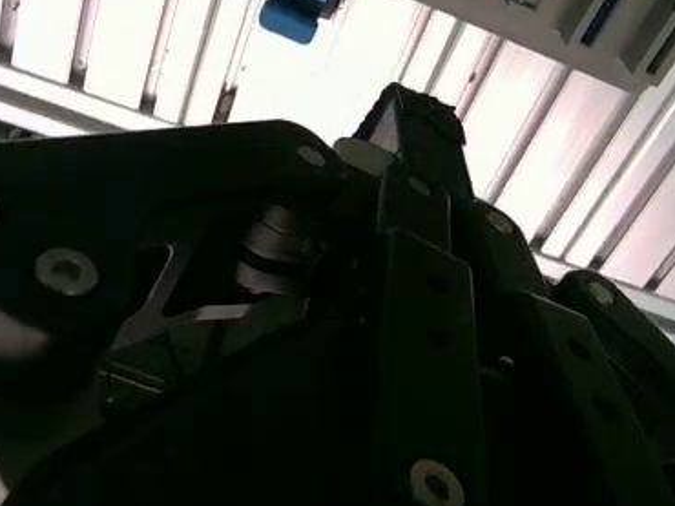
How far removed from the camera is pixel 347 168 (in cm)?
11.8

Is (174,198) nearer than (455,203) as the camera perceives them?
Yes

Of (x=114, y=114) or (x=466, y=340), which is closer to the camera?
(x=466, y=340)

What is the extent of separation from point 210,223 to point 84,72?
0.333 metres

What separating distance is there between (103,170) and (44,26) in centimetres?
33.2

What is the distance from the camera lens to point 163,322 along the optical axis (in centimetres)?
9.9

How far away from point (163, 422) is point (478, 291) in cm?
5.9

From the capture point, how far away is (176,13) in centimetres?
36.6

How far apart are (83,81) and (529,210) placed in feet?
0.867

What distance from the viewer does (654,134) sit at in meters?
0.384

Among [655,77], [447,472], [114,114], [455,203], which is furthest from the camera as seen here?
[114,114]

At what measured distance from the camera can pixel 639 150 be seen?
391 millimetres

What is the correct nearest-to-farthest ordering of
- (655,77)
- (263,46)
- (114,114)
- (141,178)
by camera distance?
(141,178)
(655,77)
(263,46)
(114,114)

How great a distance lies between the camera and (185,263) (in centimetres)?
10.0

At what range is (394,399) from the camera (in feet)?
0.240

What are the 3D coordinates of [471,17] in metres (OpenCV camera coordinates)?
(0.066, -0.115, 0.343)

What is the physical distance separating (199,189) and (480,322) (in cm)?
4.7

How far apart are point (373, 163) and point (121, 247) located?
2.44 inches

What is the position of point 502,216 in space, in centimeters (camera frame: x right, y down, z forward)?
(3.0, -0.7, 13.1)

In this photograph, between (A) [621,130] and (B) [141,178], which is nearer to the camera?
(B) [141,178]

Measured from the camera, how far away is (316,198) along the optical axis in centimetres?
10.8

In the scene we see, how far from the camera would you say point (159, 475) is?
6.5cm

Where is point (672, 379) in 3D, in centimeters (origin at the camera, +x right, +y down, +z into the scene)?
(4.9, 1.8, 10.6)
